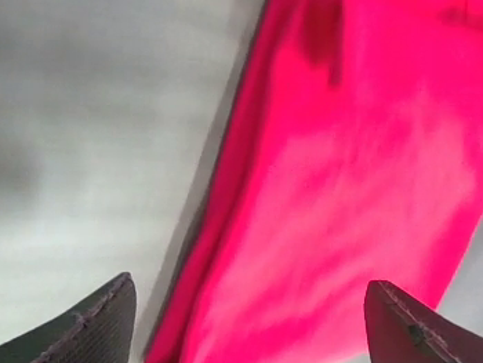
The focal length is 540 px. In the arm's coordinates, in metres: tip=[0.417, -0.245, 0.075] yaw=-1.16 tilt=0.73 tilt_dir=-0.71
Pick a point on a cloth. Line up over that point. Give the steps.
Cloth: pixel (425, 4)
Going straight down, the gripper lands at: (149, 198)
Offset right in the picture ≈ 0.122 m
Offset up in the picture ≈ 0.050 m
Picture right, in the arm's axes = (cos(yaw), sin(yaw)) = (cos(-1.16), sin(-1.16)) = (0.399, -0.917)
Picture up, in the arm's axes = (-sin(yaw), cos(yaw)) = (0.917, 0.399)
Move = offset right * picture right + offset up * picture up = 0.122 * (0.399, -0.917) + 0.050 * (0.917, 0.399) = (0.095, -0.092) m
New position = tip + move = (0.417, -0.245) + (0.095, -0.092) = (0.512, -0.337) m
Distance to move = sqrt(0.095^2 + (-0.092)^2) = 0.132 m
Lined up already (within 0.02 m)? 0.132 >= 0.02, so no
